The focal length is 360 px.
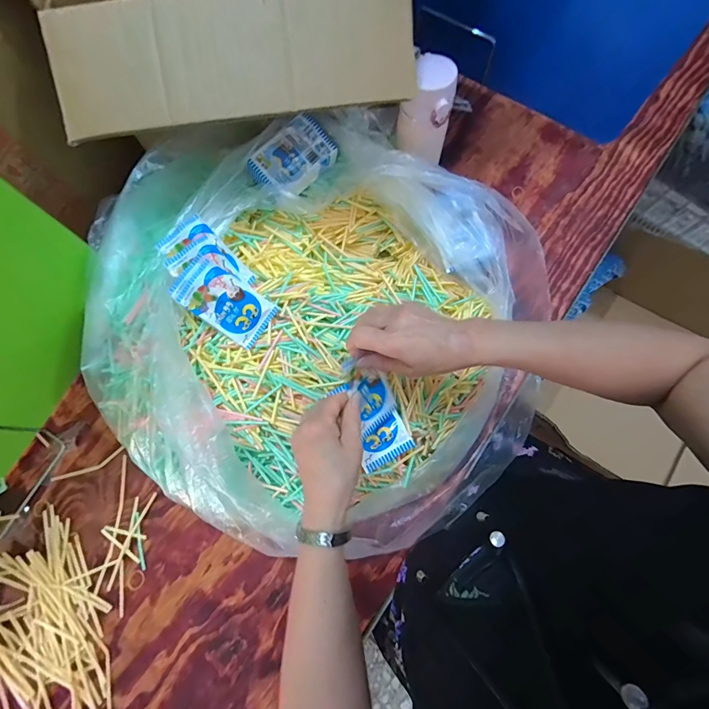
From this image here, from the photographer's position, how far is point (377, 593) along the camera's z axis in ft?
1.519

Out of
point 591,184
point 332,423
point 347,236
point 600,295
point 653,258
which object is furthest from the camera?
point 600,295

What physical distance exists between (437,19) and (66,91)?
0.602 meters

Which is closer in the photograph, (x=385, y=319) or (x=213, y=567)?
(x=385, y=319)

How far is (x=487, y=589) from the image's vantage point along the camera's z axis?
251mm

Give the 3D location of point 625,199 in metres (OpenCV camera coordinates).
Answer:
(0.435, -0.249, 0.584)

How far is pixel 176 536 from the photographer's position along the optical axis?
48.3cm

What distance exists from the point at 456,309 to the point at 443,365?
0.185m

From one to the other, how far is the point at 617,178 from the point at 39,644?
1.058 metres

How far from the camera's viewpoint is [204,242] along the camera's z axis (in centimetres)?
44.1

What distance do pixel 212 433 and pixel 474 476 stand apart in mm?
326

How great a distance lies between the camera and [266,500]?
1.405 feet

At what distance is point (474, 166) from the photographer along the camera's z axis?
625 millimetres

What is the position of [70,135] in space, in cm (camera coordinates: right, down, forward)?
(-30.4, -23.4, 38.9)

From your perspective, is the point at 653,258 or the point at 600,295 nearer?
the point at 653,258

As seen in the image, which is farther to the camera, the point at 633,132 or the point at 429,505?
the point at 633,132

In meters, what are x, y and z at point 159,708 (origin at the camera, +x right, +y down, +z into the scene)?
(-0.233, 0.424, 0.436)

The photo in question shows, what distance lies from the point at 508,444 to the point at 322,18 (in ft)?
1.833

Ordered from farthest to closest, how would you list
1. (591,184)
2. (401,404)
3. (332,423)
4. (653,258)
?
(653,258)
(591,184)
(401,404)
(332,423)

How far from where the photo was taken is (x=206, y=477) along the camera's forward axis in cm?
41.0

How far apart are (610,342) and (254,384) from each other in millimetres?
377

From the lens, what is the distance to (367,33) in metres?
0.384

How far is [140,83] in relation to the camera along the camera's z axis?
0.377 meters
